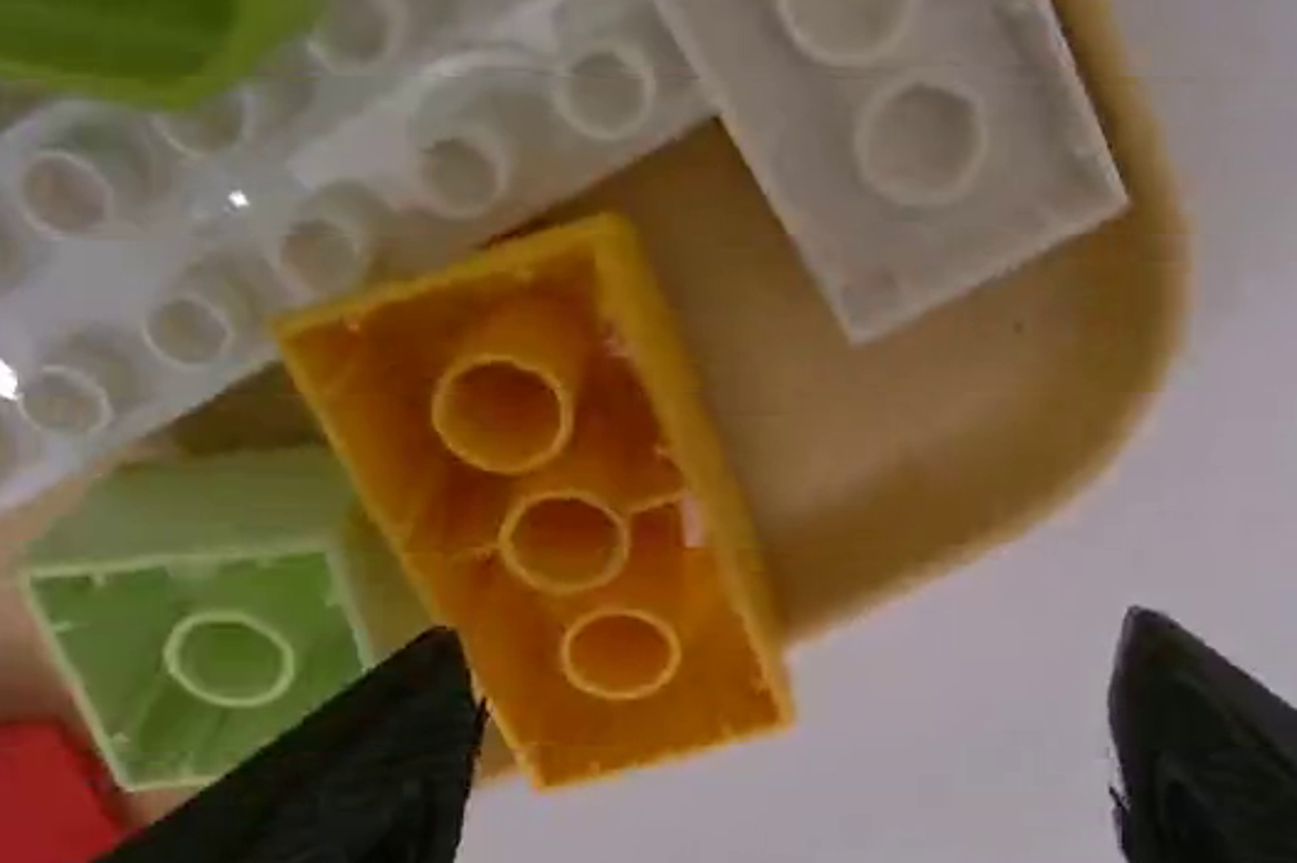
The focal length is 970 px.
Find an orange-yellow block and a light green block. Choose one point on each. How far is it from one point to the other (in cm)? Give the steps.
Orange-yellow block: pixel (565, 506), depth ≈ 10.3 cm
Light green block: pixel (213, 637), depth ≈ 10.4 cm
Difference across the image ≈ 4.1 cm
Depth difference = 10.4 - 10.3 = 0.1 cm
Total distance = √(difference across the image² + depth difference²) = √(4.1² + 0.1²) = 4.1 cm
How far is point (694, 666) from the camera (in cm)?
11.1
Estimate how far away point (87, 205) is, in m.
0.092
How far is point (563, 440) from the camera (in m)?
0.094
